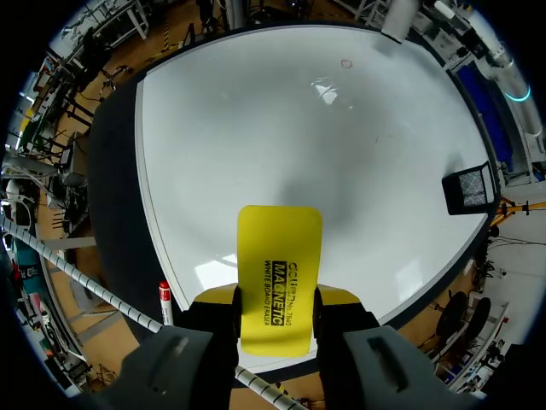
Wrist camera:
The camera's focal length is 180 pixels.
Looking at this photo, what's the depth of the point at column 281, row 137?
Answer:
Around 21.5 cm.
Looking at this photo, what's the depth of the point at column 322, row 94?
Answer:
Around 22.2 cm.
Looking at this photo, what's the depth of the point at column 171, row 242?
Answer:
Around 20.2 cm.
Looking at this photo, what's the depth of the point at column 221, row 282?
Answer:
Around 20.2 cm.
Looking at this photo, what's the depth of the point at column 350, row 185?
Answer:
Around 21.5 cm.
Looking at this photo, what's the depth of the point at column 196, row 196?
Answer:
Around 20.7 cm.
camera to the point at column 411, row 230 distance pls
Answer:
Roughly 21.6 cm.
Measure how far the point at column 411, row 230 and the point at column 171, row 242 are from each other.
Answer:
Approximately 34.2 cm.
